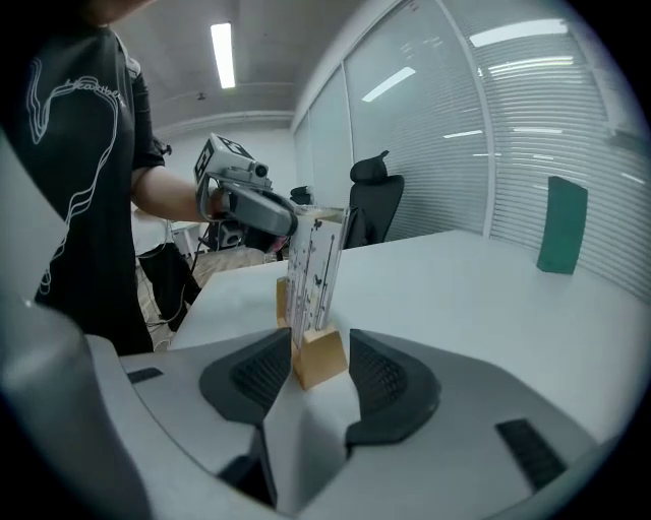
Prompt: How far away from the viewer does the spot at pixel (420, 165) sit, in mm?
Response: Approximately 751mm.

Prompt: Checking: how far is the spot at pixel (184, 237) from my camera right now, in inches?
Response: The camera is 104.9in from the spot at pixel (184, 237).

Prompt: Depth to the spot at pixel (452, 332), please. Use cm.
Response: Roughly 14.7cm.

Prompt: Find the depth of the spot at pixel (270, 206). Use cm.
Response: It's 14.2cm away.

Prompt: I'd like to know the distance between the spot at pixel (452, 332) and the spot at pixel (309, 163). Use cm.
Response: Approximately 285.3cm.

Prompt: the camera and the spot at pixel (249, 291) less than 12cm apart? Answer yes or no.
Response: no

